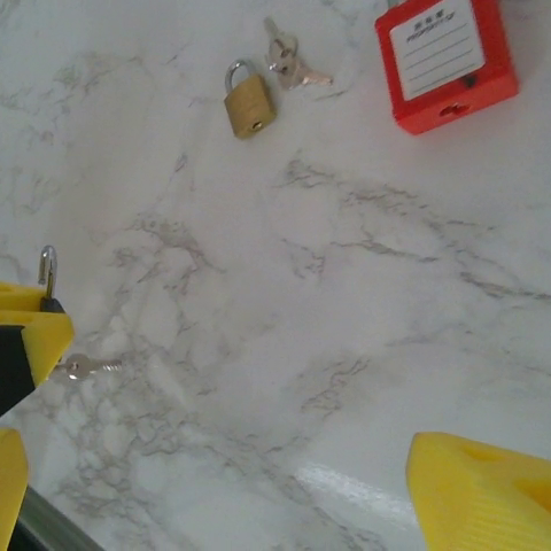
How far forward, along the gripper's axis, is the brass padlock near (248, 102) from the tips of the jaws (m)? Reply in plain English.
Answer: 0.181 meters.
Which side would I find the red padlock near (449, 69) on relative to my fingers, left or right? Reply in plain English.
Answer: For the red padlock near (449, 69), it's right.
Where is the brass padlock near (248, 102) left-right relative to the gripper fingers, and how far (m)? Reply in plain English.
Answer: Estimate: 0.016 meters to the right.
